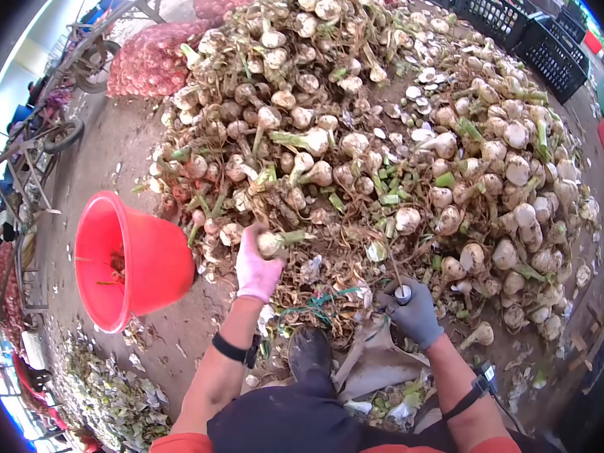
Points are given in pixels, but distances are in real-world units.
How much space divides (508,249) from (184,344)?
84.1 centimetres

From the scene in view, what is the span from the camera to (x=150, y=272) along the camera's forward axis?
1.235 ft

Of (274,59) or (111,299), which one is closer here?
(274,59)

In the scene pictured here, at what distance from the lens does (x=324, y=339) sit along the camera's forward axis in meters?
0.460

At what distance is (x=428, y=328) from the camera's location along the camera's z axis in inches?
11.42

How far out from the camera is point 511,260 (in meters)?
0.308

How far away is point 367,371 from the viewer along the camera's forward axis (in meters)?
0.420

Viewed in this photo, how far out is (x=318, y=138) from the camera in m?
0.471

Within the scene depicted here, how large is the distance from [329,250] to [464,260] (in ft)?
0.940

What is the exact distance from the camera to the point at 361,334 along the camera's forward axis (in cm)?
43.0

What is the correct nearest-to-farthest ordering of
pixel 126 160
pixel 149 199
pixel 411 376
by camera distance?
pixel 411 376
pixel 149 199
pixel 126 160

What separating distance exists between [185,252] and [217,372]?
0.328m

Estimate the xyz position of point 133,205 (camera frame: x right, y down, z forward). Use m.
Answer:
(-0.610, -0.075, 0.674)

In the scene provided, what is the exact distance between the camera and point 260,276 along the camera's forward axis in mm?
354

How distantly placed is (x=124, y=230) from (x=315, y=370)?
0.451 m

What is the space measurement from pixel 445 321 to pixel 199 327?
0.625m

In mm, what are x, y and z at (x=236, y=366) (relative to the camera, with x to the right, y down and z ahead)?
(-100, 210, 293)

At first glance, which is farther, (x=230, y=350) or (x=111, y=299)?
(x=111, y=299)

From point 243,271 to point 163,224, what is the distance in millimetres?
282

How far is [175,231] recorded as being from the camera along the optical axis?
1.738 feet

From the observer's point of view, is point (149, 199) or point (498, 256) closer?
point (498, 256)

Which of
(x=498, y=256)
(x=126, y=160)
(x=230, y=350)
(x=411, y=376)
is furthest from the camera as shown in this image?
(x=126, y=160)

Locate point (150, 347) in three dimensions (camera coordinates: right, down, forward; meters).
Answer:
(-0.529, 0.420, 0.597)
